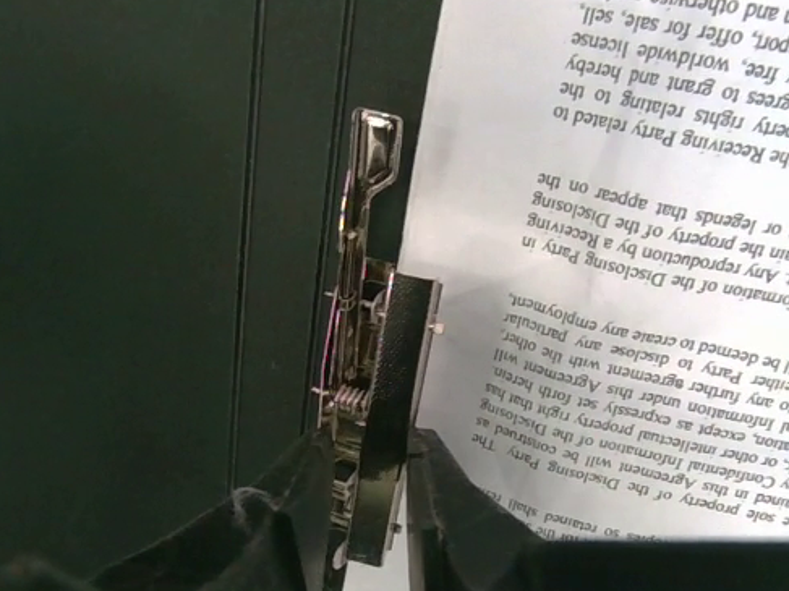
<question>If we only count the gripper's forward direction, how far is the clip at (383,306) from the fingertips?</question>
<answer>2.5 cm.</answer>
